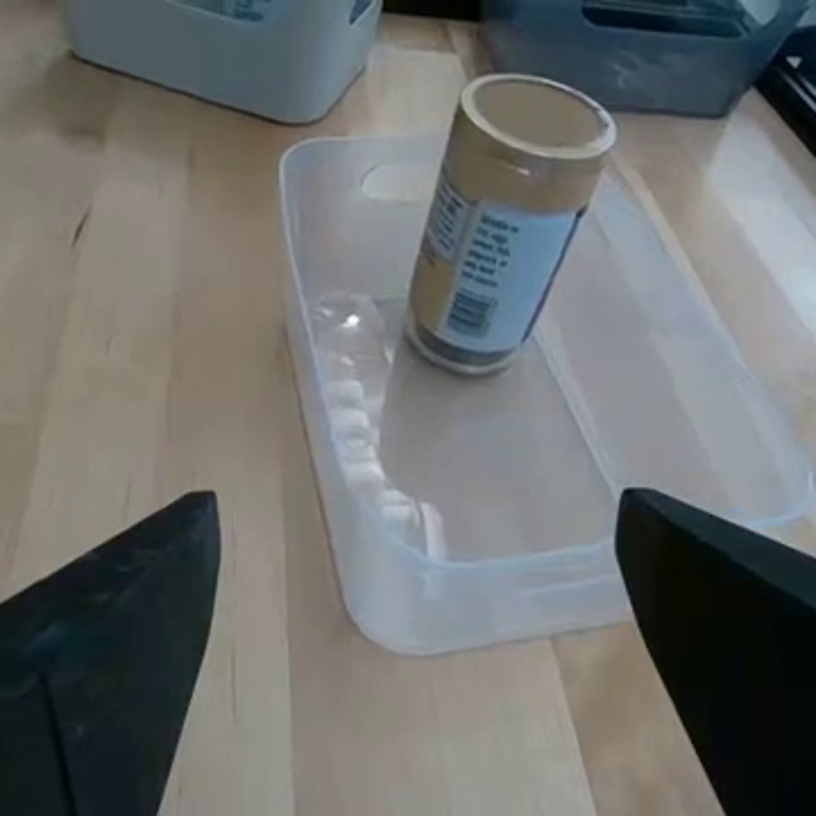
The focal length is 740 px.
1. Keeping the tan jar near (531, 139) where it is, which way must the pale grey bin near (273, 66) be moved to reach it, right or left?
Right
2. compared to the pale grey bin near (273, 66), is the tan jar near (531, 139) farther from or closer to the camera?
Closer
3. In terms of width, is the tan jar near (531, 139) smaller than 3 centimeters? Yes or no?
No
